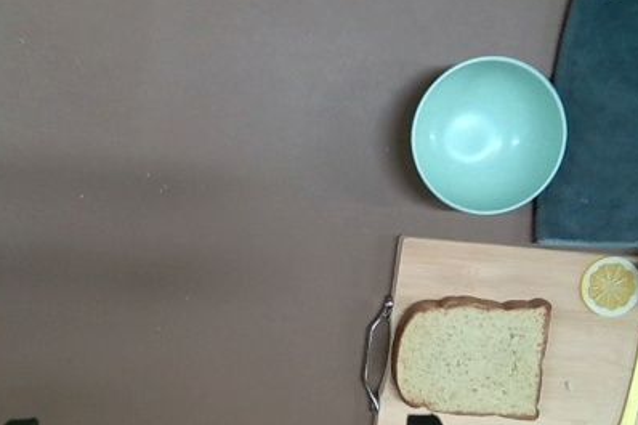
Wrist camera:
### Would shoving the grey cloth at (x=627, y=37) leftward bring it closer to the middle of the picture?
Yes.

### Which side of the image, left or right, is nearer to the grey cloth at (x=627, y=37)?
Right.

